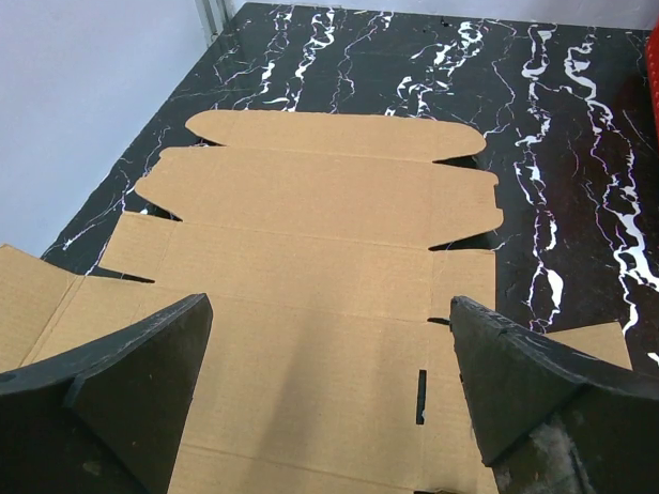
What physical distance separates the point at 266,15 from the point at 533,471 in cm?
53.1

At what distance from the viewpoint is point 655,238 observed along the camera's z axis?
27.3 cm

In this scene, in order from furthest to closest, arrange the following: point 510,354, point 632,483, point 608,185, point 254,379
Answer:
point 608,185 > point 254,379 > point 510,354 > point 632,483

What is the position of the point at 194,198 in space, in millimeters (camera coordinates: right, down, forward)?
(-100, -36, 310)

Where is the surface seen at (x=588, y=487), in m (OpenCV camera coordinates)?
(0.043, 0.040, 0.068)

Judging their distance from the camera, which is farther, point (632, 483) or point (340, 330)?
point (340, 330)

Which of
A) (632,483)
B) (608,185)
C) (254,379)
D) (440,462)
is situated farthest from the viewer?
(608,185)

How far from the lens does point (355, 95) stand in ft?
1.27

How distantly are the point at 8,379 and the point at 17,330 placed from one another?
0.22 m

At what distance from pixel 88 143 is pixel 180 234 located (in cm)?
15.0

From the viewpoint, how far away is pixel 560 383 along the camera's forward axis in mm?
76

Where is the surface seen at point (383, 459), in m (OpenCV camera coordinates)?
(0.027, 0.105, 0.203)

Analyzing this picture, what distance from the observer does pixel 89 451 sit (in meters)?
0.08

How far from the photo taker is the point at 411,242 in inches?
10.82

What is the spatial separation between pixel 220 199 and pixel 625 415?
28.6cm

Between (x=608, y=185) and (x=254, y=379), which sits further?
(x=608, y=185)

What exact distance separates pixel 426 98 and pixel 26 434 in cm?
37.9

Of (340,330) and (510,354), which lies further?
(340,330)

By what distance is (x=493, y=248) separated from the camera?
0.28 metres

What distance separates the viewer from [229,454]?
0.21 meters

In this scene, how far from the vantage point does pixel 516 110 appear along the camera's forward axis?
0.36 m

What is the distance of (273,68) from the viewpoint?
0.42 m

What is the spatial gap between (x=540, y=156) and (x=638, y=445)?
1.022ft
